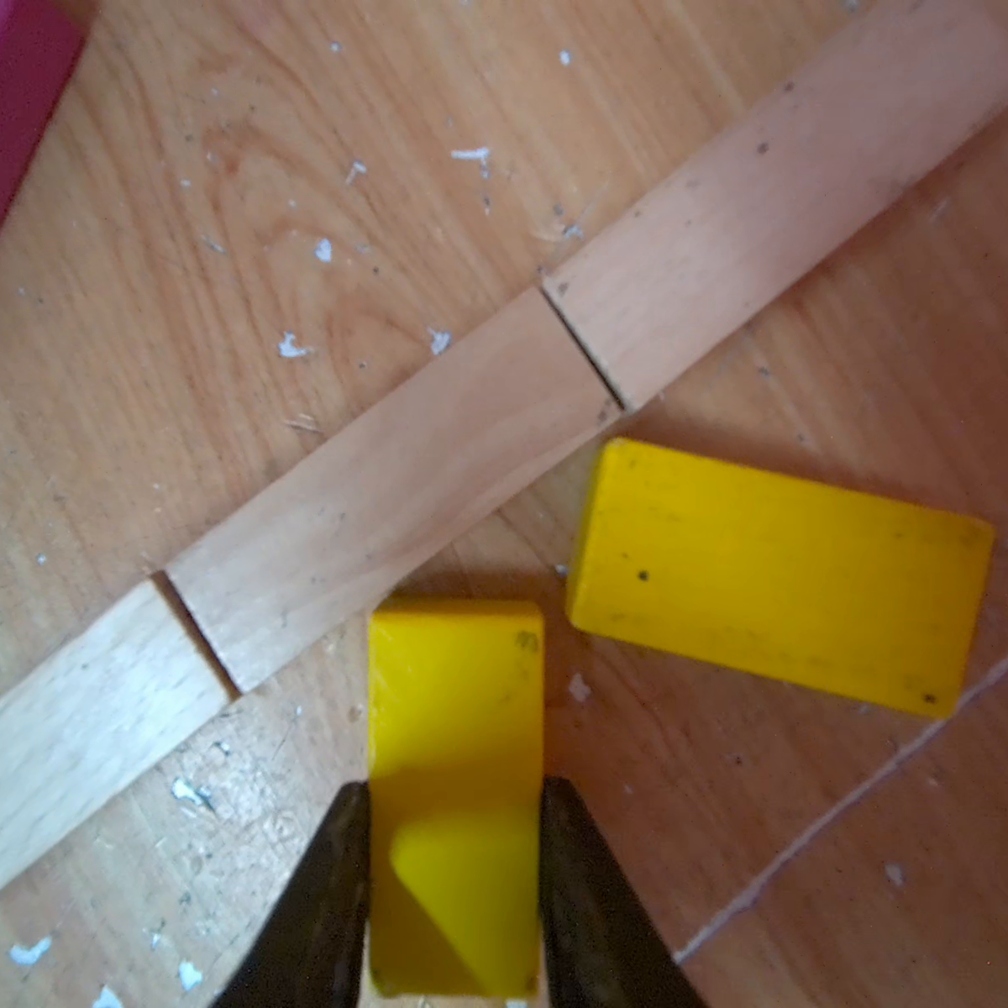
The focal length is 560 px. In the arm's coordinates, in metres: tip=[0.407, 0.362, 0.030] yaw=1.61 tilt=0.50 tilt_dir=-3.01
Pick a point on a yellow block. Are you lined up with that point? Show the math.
Yellow block: pixel (453, 690)
Where the gripper would land: (460, 813)
Gap right in the image ≈ -0.001 m
Gap up in the image ≈ 0.021 m
Image right, in the arm's axes = (cos(yaw), sin(yaw)) = (cos(1.61), sin(1.61)) = (-0.039, 0.999)
Image up, in the arm's axes = (-sin(yaw), cos(yaw)) = (-0.999, -0.039)
Move = gap right × image right + gap up × image up = -0.001 × (-0.039, 0.999) + 0.021 × (-0.999, -0.039) = (-0.021, -0.002) m
New position = tip + move = (0.407, 0.362) + (-0.021, -0.002) = (0.386, 0.360) m
Length of the move = √((-0.021)² + (-0.002)²) = 0.021 m
Lined up (within 0.02 m)? 0.021 ≥ 0.02, so no
